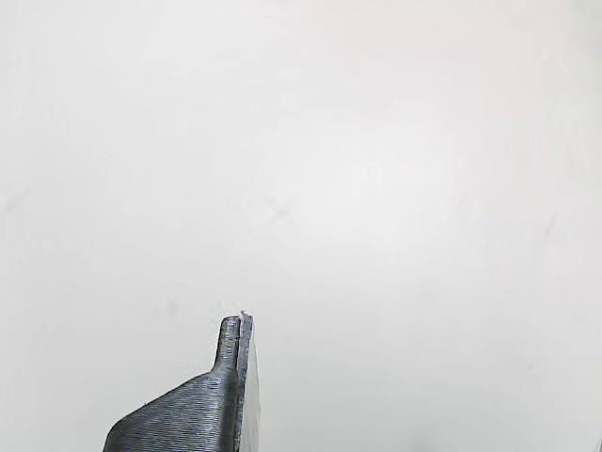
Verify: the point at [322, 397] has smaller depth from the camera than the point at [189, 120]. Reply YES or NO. YES
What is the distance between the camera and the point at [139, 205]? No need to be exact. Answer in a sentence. The depth of the point at [139, 205] is 0.23 m.
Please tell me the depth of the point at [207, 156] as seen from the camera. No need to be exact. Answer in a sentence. From where the picture was taken, the point at [207, 156] is about 0.24 m away.
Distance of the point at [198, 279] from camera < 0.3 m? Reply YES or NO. YES
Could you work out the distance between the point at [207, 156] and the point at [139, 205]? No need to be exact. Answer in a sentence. In the real scene, the point at [207, 156] and the point at [139, 205] are separated by 0.03 m, point to point.
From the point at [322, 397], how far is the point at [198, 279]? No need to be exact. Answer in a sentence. From the point at [322, 397] to the point at [198, 279] it is 0.06 m.
